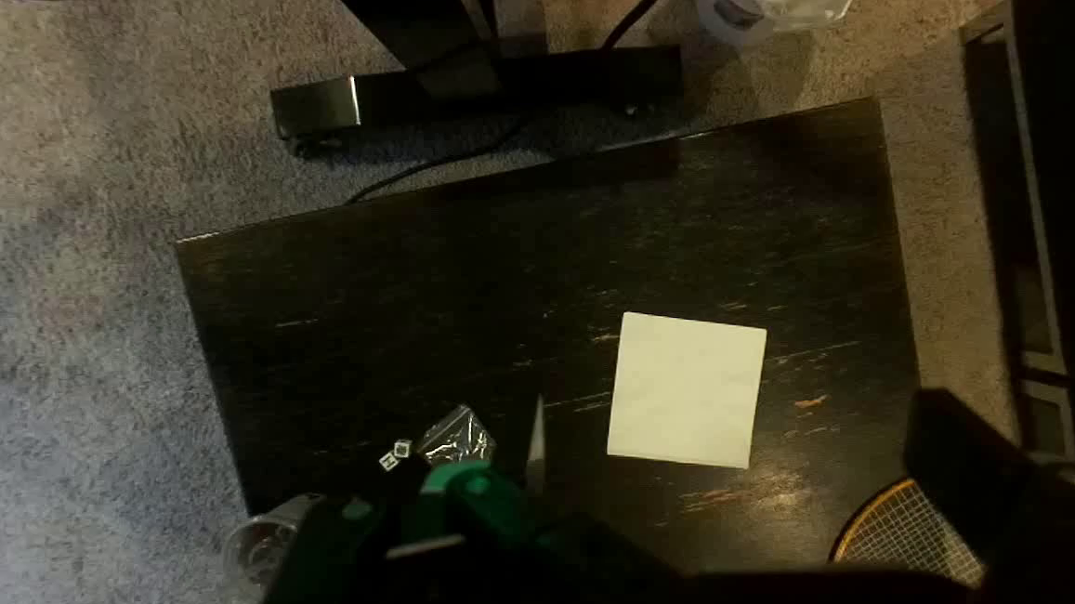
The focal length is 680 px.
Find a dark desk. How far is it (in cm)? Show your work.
Pixel: (446, 296)
Edges: (231, 455), (910, 316)
Size in the image = sqrt((910 - 231)**2 + (455 - 316)**2) = 693 px
Real size ~ 80.6 cm
Distance from the camera = focal length * real size / size in the image = 680 * 80.6 / 693 = 79.1 cm
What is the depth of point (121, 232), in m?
1.160
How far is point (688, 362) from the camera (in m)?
0.797
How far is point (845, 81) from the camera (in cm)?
121.3
